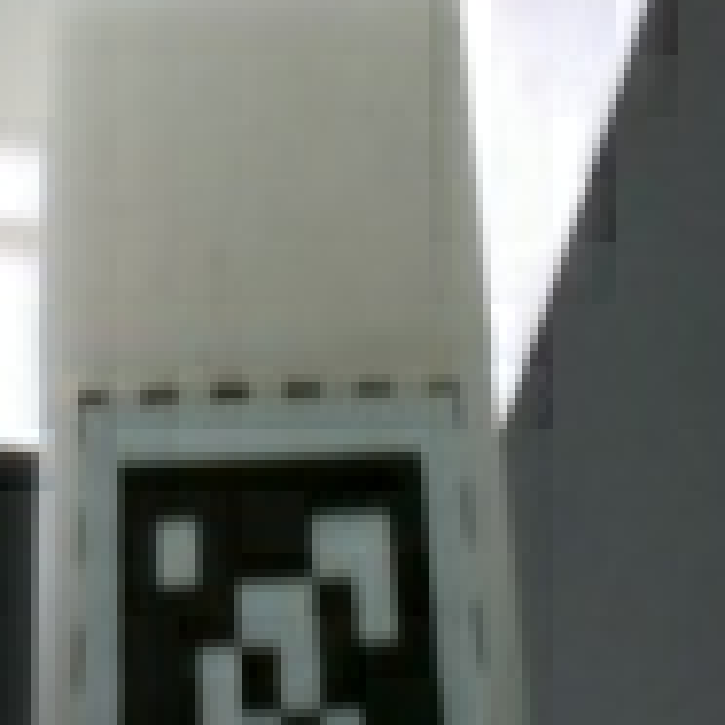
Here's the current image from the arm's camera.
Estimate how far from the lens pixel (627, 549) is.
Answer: From the viewpoint of this photo, pixel (627, 549) is 23.5cm away.
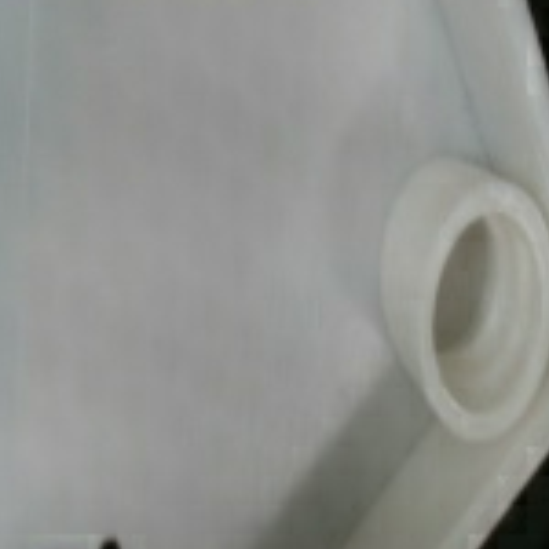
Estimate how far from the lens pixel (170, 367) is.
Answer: From the viewpoint of this photo, pixel (170, 367) is 13.9cm away.
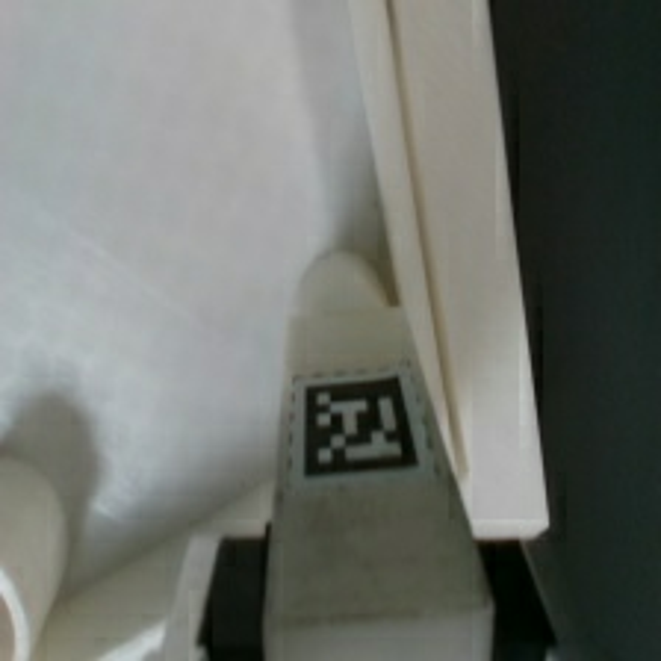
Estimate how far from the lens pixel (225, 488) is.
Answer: From the viewpoint of this photo, pixel (225, 488) is 15.5cm away.
